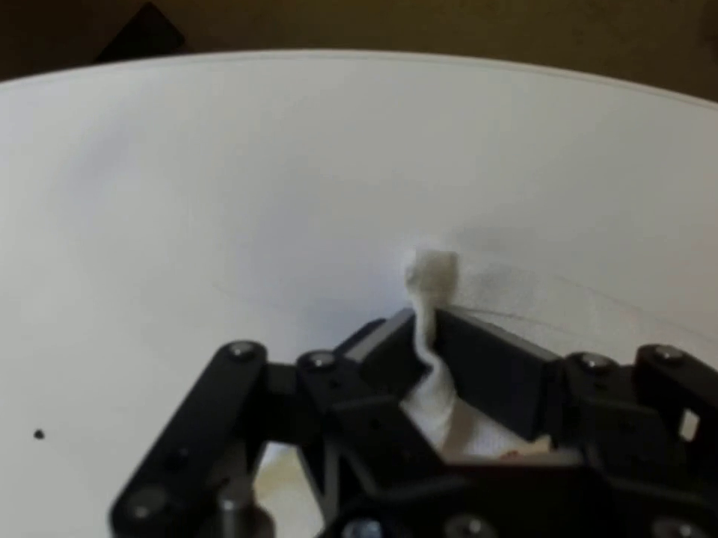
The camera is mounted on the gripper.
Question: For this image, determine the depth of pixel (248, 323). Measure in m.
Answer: 0.17 m.

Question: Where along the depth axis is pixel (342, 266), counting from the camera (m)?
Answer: Depth: 0.17 m.

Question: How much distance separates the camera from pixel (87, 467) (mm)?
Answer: 169 mm or so.

